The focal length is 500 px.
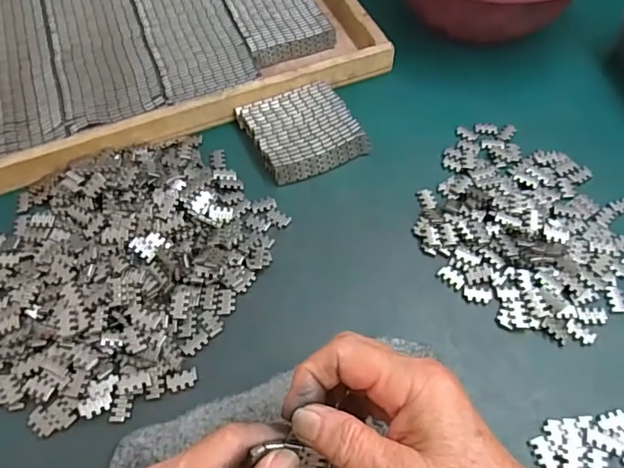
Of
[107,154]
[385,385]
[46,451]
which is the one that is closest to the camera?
[385,385]

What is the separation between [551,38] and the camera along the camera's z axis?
0.517 metres

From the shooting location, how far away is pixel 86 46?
485 millimetres

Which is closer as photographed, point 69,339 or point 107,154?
point 69,339

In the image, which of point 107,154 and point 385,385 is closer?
point 385,385

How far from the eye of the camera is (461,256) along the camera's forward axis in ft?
1.230

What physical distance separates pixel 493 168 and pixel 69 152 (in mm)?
361

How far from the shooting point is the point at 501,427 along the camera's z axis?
0.316 metres

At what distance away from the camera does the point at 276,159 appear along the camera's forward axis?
416mm

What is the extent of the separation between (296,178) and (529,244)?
0.625 ft

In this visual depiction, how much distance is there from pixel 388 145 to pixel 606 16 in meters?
0.293

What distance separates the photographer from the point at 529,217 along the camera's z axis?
14.94 inches

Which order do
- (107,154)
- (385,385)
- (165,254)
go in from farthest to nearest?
(107,154), (165,254), (385,385)

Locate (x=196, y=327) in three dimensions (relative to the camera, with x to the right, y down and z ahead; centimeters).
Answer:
(-8.2, 6.6, 35.2)

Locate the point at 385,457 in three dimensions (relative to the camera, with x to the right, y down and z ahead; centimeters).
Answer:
(3.2, 9.5, 21.3)

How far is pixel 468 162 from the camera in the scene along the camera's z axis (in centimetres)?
42.4

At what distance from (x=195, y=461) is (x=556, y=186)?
34.4 cm

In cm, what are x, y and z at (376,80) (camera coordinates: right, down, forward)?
(6.4, -15.4, 49.4)

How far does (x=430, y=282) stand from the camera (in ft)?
1.218

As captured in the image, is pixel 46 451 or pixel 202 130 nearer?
pixel 46 451

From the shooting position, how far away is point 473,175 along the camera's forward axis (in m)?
0.416

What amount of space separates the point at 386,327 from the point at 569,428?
12.8 centimetres

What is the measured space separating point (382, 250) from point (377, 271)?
0.063 feet
